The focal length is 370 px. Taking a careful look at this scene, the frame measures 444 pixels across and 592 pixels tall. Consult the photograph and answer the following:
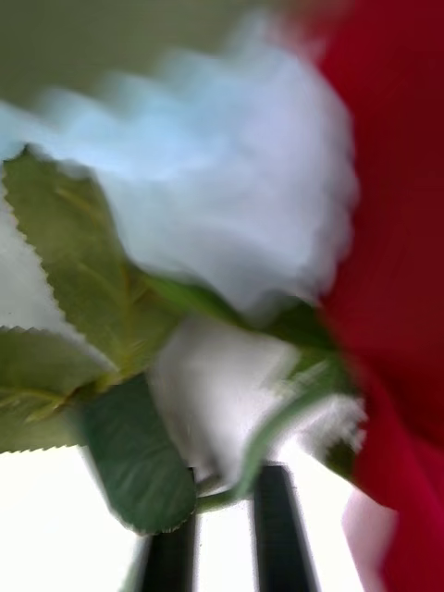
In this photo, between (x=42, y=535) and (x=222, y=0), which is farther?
(x=42, y=535)

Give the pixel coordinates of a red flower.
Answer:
(389, 232)

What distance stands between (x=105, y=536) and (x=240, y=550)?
0.043 m

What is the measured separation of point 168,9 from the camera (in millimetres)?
63

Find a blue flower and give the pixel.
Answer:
[240,186]

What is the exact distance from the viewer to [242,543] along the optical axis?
0.107m

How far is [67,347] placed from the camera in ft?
0.303

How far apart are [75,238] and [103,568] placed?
0.112 meters

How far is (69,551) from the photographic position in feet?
0.393

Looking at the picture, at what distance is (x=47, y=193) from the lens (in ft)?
0.253

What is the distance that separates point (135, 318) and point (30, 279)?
0.088 ft

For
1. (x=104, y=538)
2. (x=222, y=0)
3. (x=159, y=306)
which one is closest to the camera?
(x=222, y=0)

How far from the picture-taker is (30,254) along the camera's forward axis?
8.3cm

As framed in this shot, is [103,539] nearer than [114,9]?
No

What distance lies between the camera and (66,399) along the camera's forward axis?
0.095 m

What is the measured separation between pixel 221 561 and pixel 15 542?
69 millimetres

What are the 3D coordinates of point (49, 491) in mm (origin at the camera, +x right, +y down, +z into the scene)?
(-50, 58, 107)

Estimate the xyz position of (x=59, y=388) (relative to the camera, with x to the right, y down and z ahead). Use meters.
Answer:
(-0.041, 0.024, 0.094)

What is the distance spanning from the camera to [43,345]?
0.301 ft
